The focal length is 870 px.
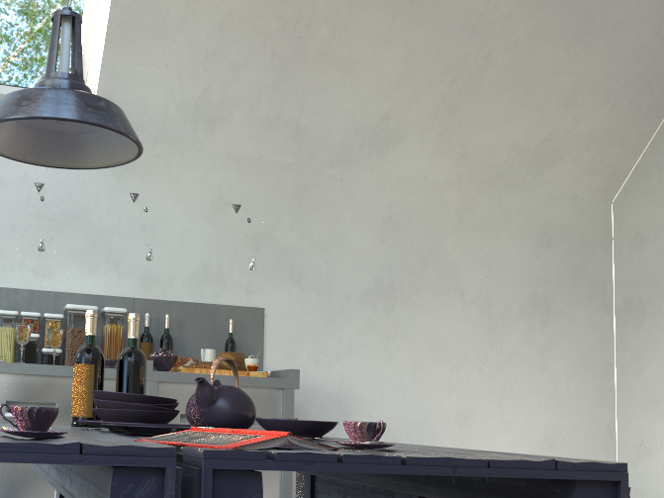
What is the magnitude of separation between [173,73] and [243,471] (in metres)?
3.67

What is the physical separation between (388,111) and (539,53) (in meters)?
0.89

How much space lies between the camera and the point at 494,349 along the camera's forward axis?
18.3ft

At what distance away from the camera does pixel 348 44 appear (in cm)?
487

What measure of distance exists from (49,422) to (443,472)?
0.66m

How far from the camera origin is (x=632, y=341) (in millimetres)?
5808

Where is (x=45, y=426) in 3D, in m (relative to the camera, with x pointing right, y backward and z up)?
(-0.48, -1.37, -0.29)

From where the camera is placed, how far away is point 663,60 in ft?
18.1

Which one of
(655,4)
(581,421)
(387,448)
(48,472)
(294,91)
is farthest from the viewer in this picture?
(581,421)

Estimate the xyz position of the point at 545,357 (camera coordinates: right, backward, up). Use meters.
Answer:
(1.32, -5.71, -0.70)

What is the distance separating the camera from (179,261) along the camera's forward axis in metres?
4.84

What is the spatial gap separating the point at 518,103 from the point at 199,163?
1919 mm

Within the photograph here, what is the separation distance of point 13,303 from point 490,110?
2.99 m

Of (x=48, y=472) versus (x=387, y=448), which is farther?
(x=48, y=472)

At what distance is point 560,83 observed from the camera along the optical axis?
17.8ft

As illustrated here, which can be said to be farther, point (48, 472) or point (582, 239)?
point (582, 239)

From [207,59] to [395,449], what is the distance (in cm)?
334

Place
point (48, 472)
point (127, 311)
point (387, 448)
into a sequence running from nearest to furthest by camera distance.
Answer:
point (387, 448)
point (48, 472)
point (127, 311)

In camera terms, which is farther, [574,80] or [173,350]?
[574,80]

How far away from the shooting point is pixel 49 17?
4469 mm

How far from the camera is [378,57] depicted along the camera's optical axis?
16.3 feet

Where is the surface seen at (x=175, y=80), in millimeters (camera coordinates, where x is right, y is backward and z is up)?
(-835, -4703, 911)

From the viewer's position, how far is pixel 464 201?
18.6 feet
